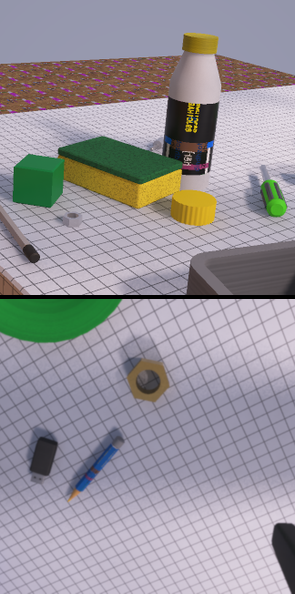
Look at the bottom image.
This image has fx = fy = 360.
Operator: Give the depth of the pencil at (97, 466) relative to the camera. (in millimeters)
Robot: around 344 millimeters
Operator: Give the depth of the nut at (142, 391) relative to the camera. (in millimeters)
Robot: around 311 millimeters
Operator: Give the depth of point (12, 573) relative to the camera. (in millimeters)
Robot: around 406 millimeters
